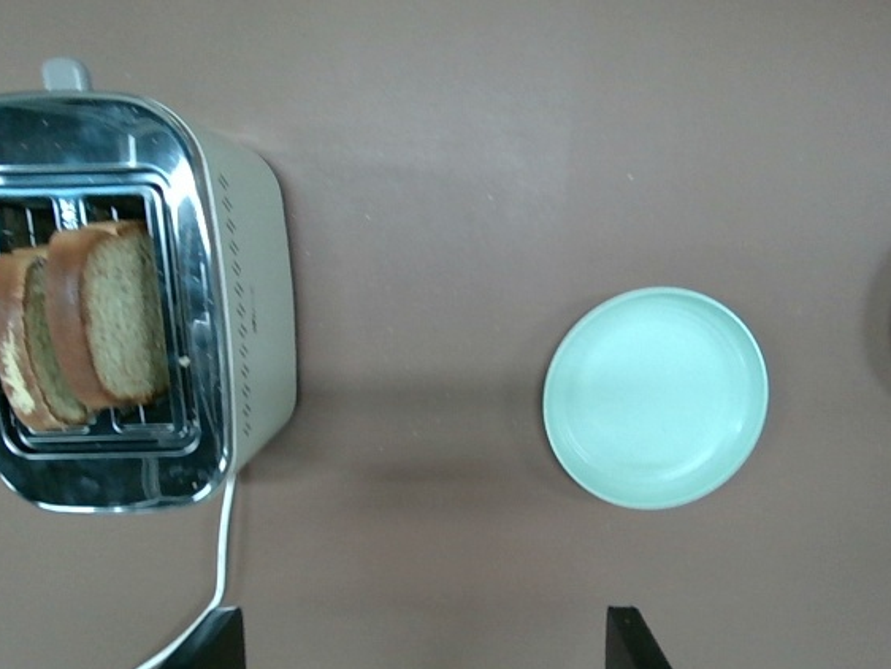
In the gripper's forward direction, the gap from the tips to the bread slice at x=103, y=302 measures 17.8 cm.
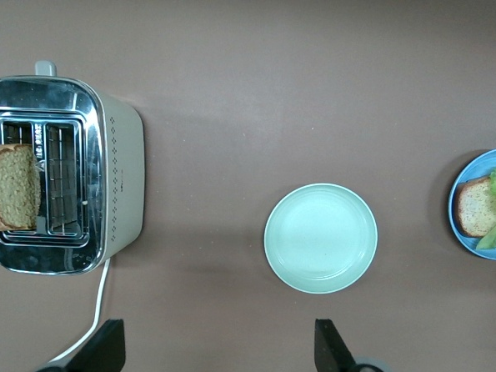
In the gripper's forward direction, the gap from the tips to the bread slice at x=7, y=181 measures 21.6 cm.
